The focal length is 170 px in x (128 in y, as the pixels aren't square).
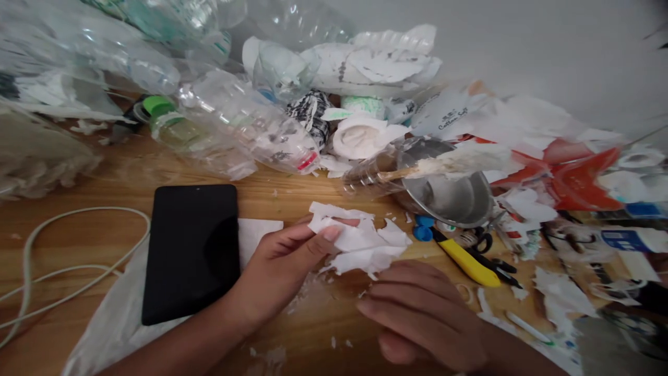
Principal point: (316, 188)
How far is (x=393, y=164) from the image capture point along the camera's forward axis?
22.4cm

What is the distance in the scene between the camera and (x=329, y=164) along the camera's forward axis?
24.1 cm

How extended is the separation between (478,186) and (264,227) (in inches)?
14.36

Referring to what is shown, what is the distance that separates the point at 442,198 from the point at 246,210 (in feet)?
1.132

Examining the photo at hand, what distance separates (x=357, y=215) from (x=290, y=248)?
3.33 inches

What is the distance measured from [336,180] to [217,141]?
6.58 inches

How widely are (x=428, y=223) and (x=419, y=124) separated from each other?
0.243 meters

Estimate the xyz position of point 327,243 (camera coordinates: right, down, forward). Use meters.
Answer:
(0.009, 0.062, 0.140)

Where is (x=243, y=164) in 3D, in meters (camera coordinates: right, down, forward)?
(-0.082, -0.034, 0.185)

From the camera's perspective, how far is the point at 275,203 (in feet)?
0.725

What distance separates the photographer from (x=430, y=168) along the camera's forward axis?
0.167 meters

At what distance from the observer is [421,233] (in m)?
0.274

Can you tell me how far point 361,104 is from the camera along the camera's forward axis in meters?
0.219

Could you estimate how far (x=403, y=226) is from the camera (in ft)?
0.896

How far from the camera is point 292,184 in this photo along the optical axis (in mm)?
236

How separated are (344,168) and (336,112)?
0.319ft

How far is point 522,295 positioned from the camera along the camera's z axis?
0.300 meters

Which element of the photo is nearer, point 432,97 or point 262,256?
point 262,256

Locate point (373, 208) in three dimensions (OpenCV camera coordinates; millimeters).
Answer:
(92, 44, 267)
